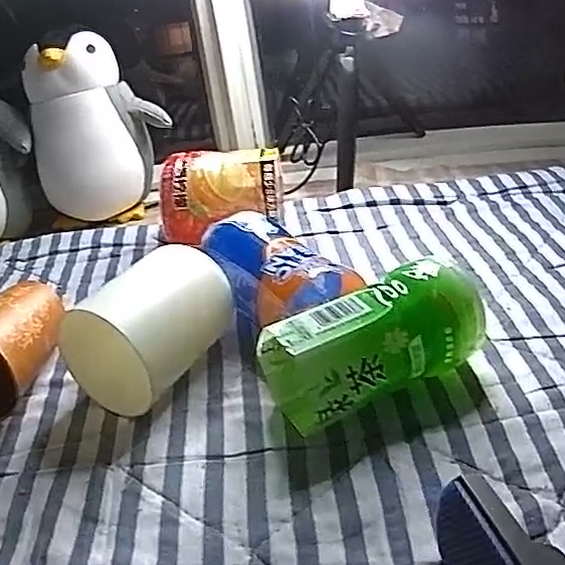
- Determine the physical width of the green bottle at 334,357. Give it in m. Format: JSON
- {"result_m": 0.056}
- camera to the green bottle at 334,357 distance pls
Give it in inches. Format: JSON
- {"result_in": 11.8}
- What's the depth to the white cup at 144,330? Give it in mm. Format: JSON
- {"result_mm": 336}
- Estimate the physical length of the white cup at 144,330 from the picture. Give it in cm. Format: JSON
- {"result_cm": 11.3}
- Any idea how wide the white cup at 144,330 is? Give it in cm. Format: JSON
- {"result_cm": 6.8}
